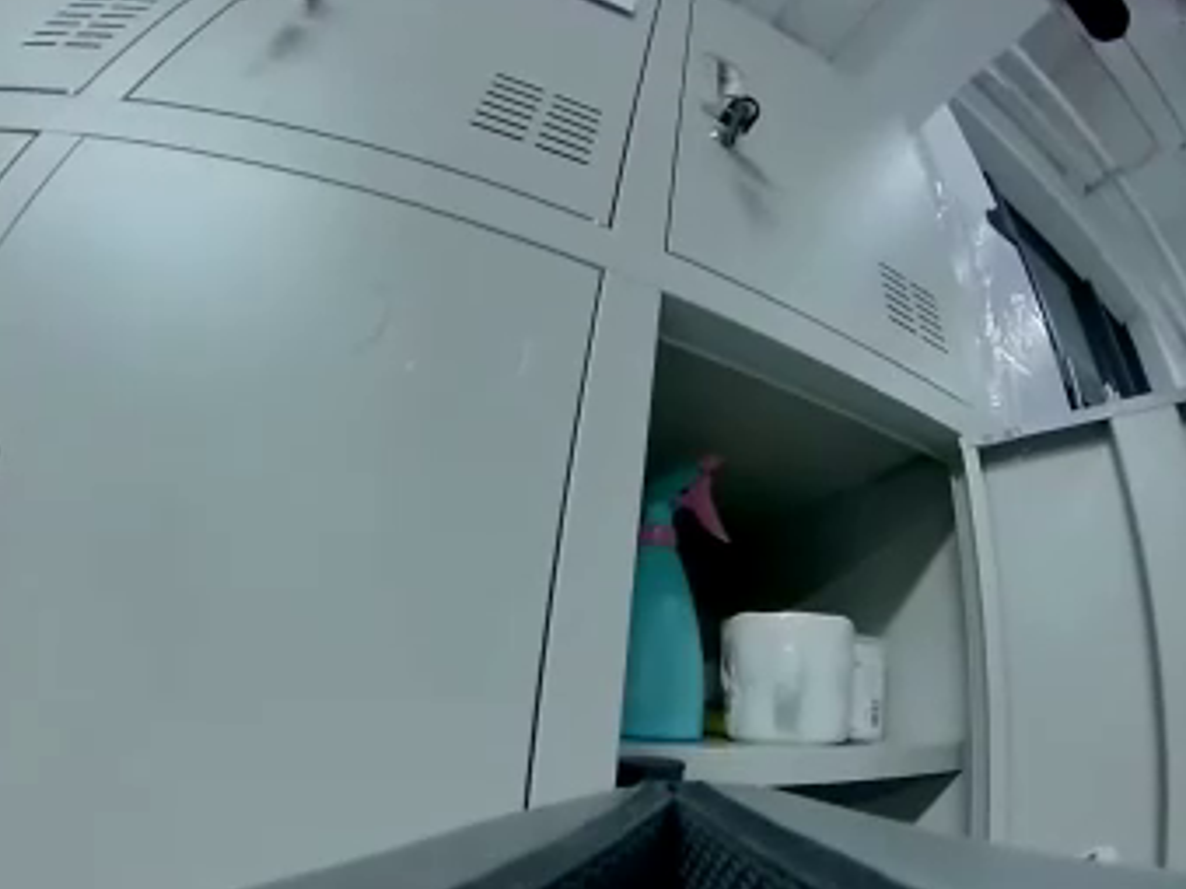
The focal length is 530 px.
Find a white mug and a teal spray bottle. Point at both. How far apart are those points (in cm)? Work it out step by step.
White mug: at (788, 666), depth ≈ 33.5 cm
Teal spray bottle: at (666, 635), depth ≈ 34.0 cm
Gap in the image plane ≈ 8.3 cm
Depth gap = 34.0 - 33.5 = 0.5 cm
Straight-line distance = √(gap in the image plane² + depth gap²) = √(8.3² + 0.5²) = 8.3 cm
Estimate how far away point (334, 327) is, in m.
0.172
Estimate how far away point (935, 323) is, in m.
0.376
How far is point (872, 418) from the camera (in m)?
0.328
